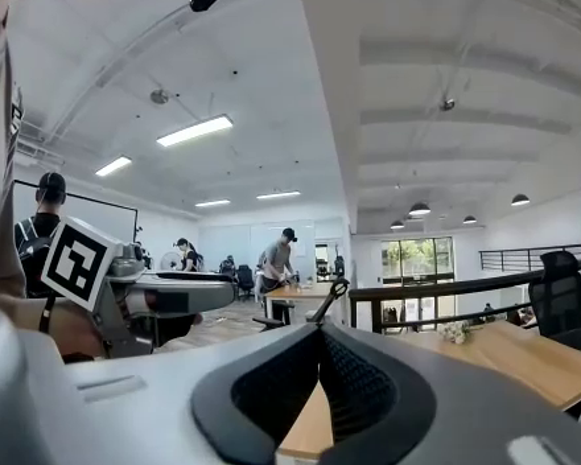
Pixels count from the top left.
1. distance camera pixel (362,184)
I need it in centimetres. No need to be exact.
650 centimetres
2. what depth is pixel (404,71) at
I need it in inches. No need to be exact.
89 inches
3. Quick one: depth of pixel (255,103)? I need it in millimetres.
3255 millimetres
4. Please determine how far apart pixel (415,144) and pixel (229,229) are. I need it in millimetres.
6388 millimetres
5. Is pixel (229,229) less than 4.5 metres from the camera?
No
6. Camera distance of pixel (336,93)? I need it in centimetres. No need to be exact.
107 centimetres
